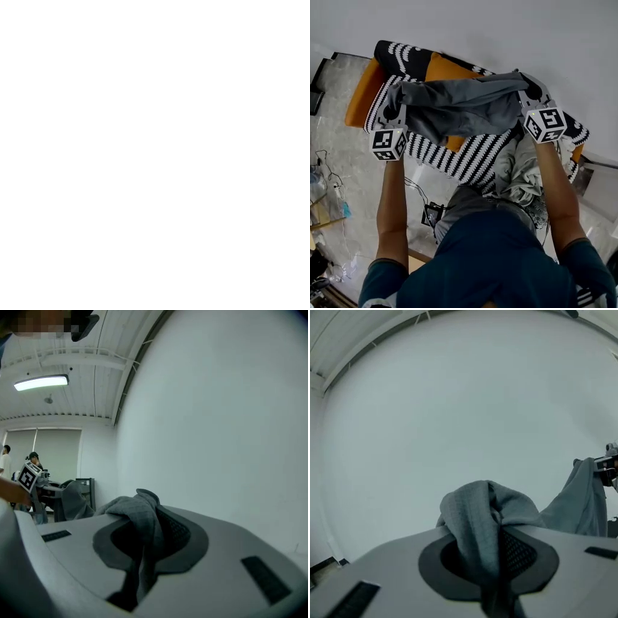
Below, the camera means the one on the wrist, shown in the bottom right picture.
straight-line distance the spot at pixel (x=458, y=371) to the spot at pixel (x=558, y=458) (centimetres) = 72.5
line length the spot at pixel (x=463, y=480) to the spot at pixel (x=522, y=437) (centimetres) = 35.5
the spot at pixel (x=463, y=480) distance from lens (centimetres) = 52.6
